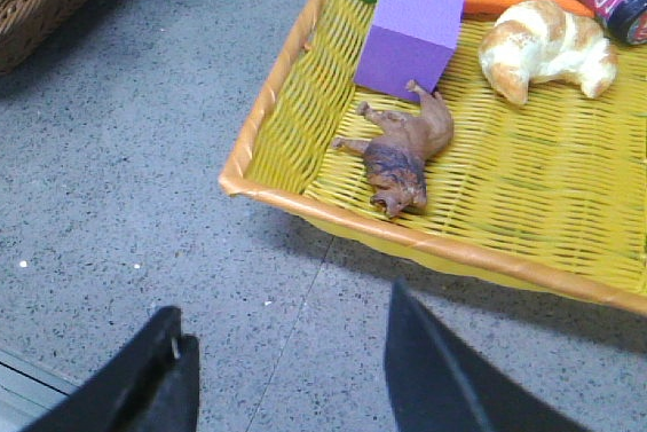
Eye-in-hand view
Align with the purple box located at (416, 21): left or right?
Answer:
In this image, the purple box located at (416, 21) sits on the gripper's right.
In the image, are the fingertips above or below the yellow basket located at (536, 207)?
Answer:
In the image, the fingertips are below the yellow basket located at (536, 207).
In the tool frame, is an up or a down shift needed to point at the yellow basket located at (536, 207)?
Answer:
In the gripper's own frame, the vertical direction toward the yellow basket located at (536, 207) is down.
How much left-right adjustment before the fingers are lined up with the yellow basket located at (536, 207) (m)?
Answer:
The left/right gap between the gripper fingers and the yellow basket located at (536, 207) measures 0.166 m to the right.
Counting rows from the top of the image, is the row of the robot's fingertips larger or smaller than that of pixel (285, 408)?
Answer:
The row number is smaller for the robot's fingertips.
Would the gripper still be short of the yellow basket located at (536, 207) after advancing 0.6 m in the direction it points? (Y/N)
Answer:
N.
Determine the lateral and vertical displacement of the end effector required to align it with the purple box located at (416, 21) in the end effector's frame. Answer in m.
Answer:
The sideways and vertical offset from the gripper's axis to the purple box located at (416, 21) is 0.091 m to the right and 0.041 m up.
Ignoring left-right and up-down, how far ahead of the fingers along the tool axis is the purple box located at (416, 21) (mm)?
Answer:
Along the gripper's pointing direction, the purple box located at (416, 21) lies ahead of the fingertips by 312 mm.
